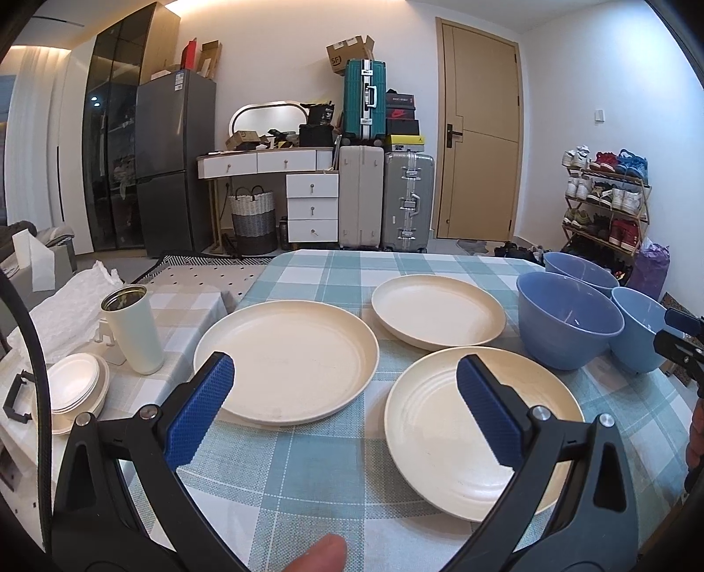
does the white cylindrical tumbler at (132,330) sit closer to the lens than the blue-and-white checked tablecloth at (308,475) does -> No.
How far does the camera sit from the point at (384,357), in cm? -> Looks like 29.1 cm.
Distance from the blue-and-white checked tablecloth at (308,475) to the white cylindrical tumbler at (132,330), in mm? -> Straight line: 316 mm.
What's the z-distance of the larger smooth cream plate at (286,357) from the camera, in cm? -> It's 28.5 cm away.
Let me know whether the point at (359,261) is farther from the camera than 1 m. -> No.
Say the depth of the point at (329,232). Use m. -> It's roughly 1.864 m from the lens.
